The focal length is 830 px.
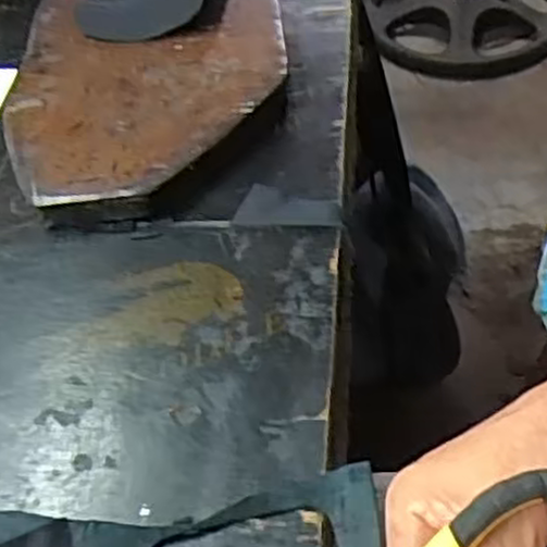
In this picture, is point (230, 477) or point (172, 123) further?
point (172, 123)

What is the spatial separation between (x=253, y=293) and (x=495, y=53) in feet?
4.81

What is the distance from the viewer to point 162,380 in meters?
0.41

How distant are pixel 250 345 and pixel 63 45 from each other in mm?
289

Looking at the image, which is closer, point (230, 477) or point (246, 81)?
point (230, 477)

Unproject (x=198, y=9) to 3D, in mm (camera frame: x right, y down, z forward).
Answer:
(-51, -184, 580)

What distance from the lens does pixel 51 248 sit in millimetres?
476

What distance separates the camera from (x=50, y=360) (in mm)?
421

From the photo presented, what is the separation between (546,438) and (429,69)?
1.53 m

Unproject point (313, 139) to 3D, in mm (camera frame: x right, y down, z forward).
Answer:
(26, -84, 516)

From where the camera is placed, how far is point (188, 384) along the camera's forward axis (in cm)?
40.2

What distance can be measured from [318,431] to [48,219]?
21.0 centimetres

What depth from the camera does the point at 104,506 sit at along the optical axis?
0.36 meters

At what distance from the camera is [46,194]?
479mm

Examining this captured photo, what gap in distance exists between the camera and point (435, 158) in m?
1.55

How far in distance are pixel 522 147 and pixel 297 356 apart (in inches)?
50.19

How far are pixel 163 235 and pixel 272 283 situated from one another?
0.248ft

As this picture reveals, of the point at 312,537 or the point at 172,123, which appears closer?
the point at 312,537

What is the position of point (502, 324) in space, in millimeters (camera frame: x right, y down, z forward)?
(366, 81, 1288)

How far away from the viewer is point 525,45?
1732 mm

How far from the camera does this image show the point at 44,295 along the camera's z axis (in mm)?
452
